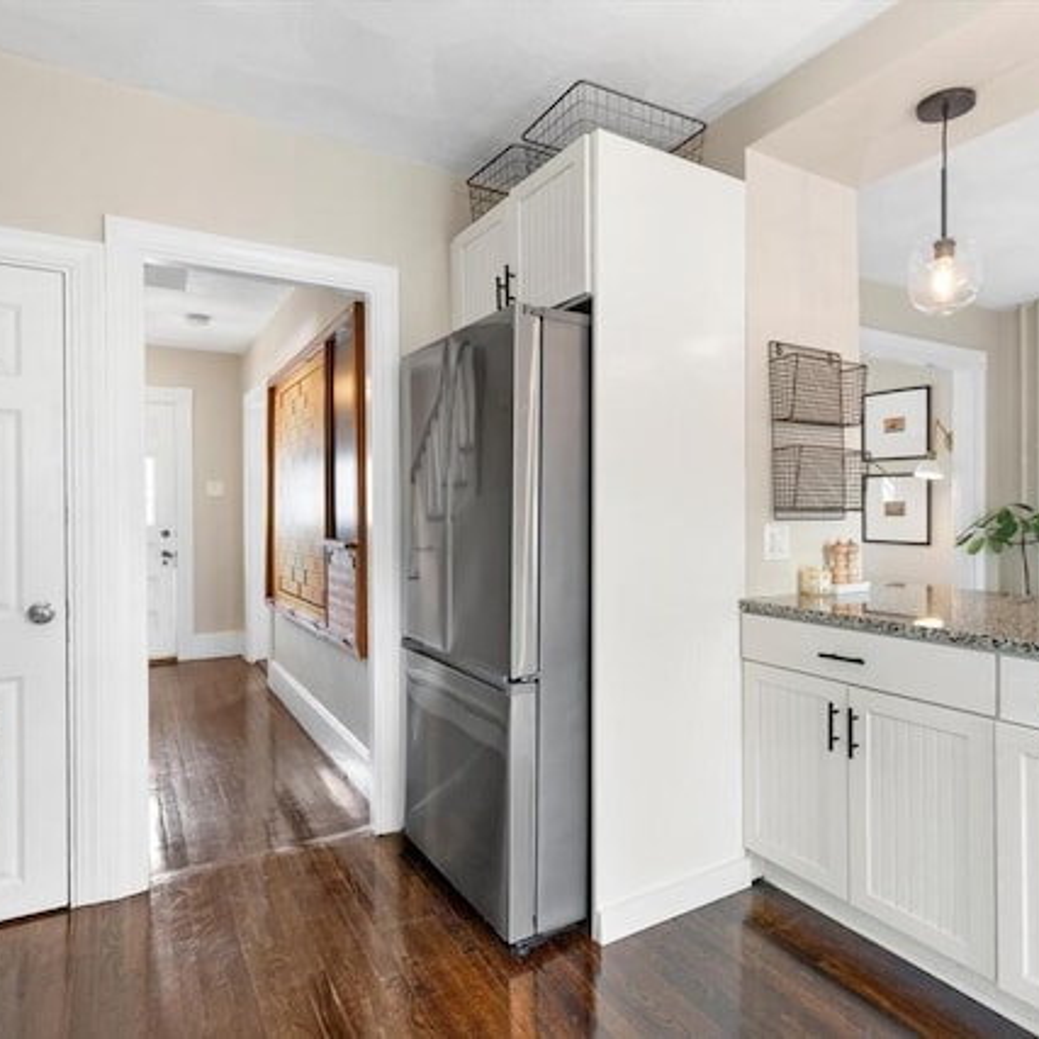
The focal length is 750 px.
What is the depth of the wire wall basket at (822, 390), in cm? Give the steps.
Edges: (768, 384), (865, 384)
Real size ≈ 32.7 cm
Apparent size = 865 - 768 = 97 px
Depth = focal length * real size / apparent size = 750 * 32.7 / 97 = 252.8 cm
